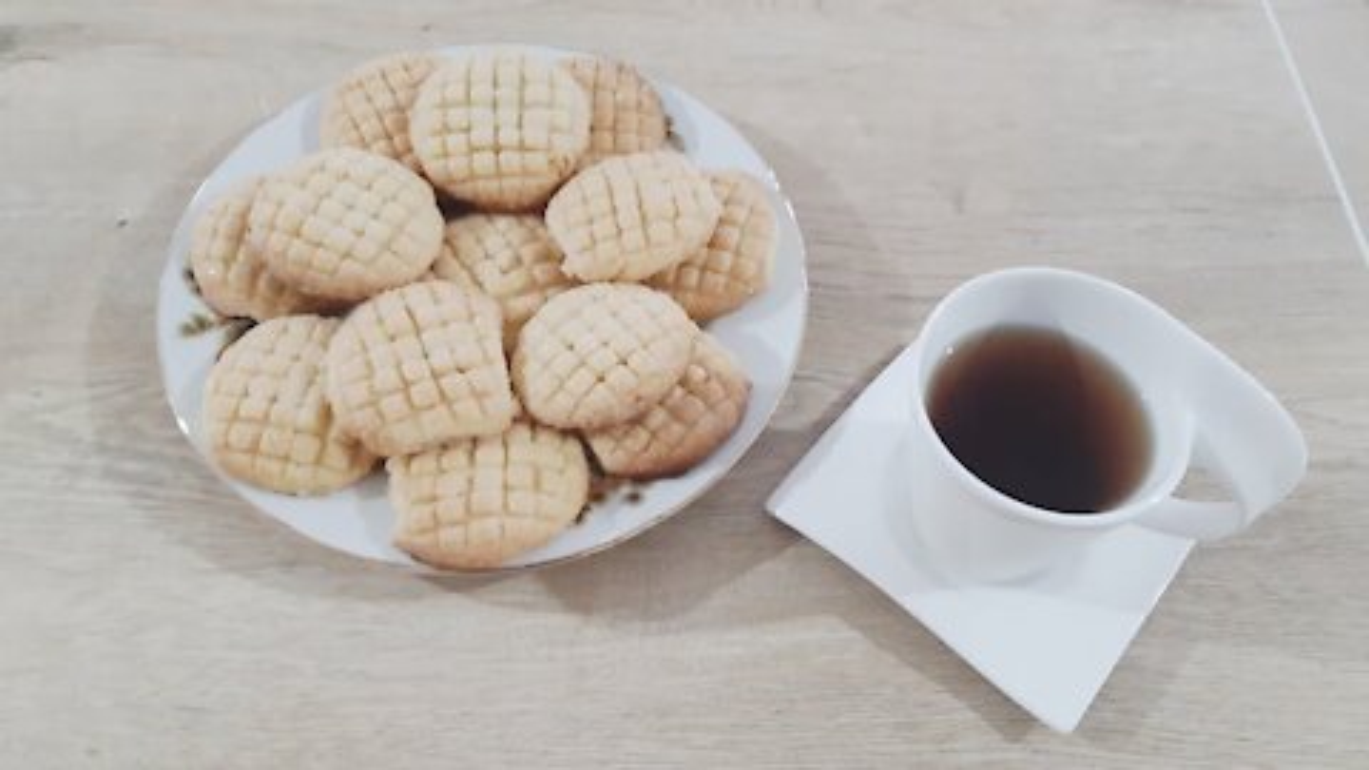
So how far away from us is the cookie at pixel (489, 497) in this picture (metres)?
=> 0.556 m
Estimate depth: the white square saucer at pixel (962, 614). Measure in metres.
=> 0.569 m
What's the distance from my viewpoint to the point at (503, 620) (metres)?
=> 0.588 m
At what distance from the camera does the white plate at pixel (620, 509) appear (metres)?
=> 0.572 m
